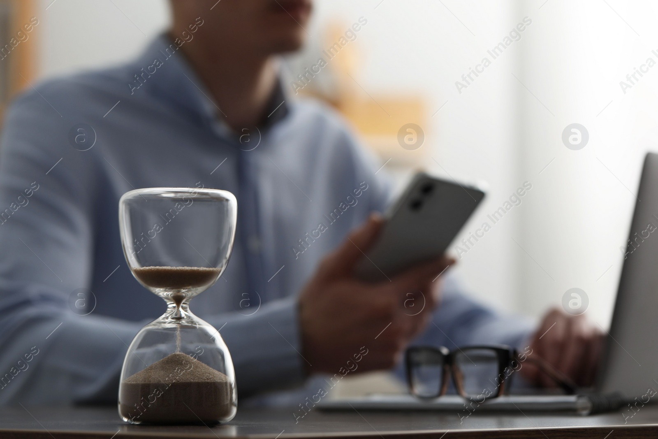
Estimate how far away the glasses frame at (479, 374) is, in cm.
120.3
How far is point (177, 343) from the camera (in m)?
1.02
